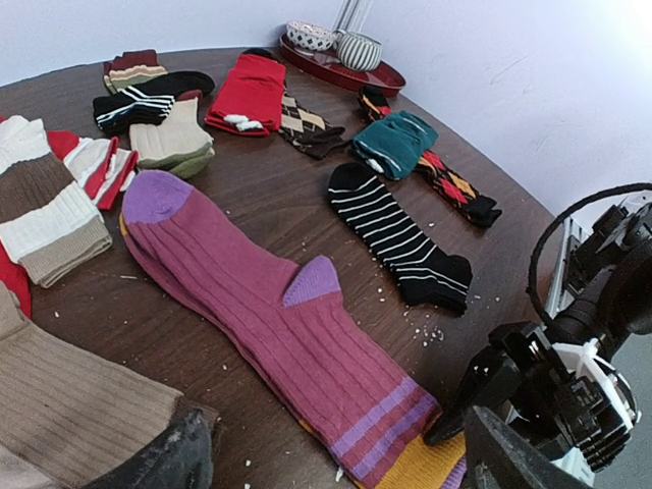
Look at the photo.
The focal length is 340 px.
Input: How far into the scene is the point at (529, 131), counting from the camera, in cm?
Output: Looks like 62.1 centimeters.
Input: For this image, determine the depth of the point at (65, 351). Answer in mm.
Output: I'd estimate 158 millimeters.
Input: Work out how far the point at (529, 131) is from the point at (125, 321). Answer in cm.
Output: ~76.2 centimeters
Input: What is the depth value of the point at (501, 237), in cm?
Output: Depth: 44.3 centimeters.
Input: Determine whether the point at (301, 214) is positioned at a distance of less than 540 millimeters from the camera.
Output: Yes.
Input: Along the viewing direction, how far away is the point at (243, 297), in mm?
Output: Estimated at 230 millimeters.
